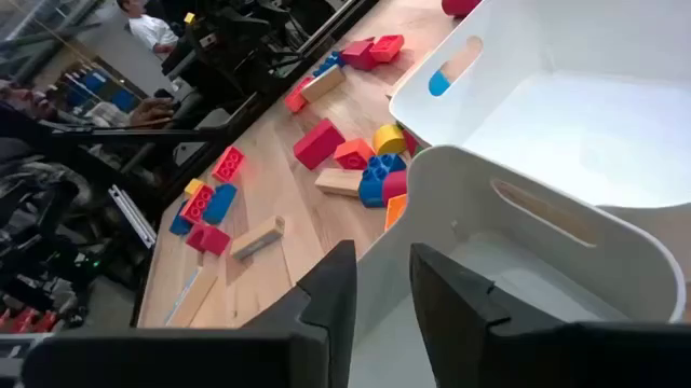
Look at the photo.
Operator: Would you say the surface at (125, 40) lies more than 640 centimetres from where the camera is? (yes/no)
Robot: No.
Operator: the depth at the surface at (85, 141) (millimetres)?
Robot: 710
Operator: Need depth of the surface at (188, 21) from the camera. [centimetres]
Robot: 48.6
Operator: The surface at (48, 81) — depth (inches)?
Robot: 111.2
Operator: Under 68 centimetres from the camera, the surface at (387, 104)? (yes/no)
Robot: Yes.
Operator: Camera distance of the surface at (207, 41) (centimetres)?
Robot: 51.7
